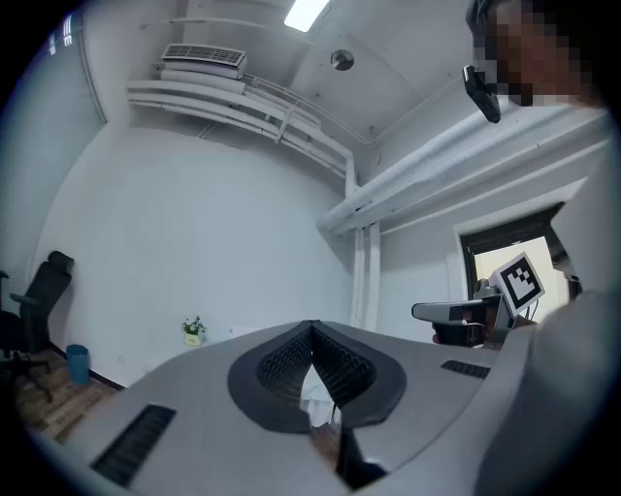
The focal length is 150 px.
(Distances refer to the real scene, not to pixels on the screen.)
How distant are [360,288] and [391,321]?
0.406 m

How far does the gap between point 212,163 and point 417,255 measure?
2119 mm

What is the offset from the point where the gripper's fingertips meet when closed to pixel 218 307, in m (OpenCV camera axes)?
(-0.723, 0.400, 0.885)

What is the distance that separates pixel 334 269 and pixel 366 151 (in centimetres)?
164.6

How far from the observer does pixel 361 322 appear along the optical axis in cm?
114.3

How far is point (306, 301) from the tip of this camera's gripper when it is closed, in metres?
1.330

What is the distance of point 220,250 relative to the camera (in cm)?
110.2

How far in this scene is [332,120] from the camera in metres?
1.347

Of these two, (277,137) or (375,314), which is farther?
(277,137)

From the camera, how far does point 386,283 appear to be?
125.7cm

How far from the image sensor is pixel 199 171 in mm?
1121

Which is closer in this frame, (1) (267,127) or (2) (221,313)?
(2) (221,313)

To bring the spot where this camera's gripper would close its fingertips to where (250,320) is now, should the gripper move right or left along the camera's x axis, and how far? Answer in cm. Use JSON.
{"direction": "left", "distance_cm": 49.5}

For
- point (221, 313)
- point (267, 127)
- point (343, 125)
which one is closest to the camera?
point (221, 313)

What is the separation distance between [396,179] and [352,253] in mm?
1117

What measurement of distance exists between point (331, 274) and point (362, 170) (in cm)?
136.7

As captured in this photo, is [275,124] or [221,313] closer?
[221,313]

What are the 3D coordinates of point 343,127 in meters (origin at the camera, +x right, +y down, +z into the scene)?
(0.399, -1.454, 1.408)

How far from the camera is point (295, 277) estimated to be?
4.485 feet

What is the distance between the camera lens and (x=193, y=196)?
3.490 ft

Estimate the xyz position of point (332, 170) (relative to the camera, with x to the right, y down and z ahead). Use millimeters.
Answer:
(267, -968, 1625)

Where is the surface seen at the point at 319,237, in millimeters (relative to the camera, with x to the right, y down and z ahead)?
(106, -136, 1616)

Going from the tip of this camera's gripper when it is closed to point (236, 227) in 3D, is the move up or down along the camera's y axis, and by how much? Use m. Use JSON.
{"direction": "up", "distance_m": 0.256}

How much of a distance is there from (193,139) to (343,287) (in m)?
2.414

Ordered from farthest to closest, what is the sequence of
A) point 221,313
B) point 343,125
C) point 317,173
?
point 317,173 > point 343,125 > point 221,313

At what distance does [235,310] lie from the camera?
3.444ft

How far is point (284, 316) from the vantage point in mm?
1230
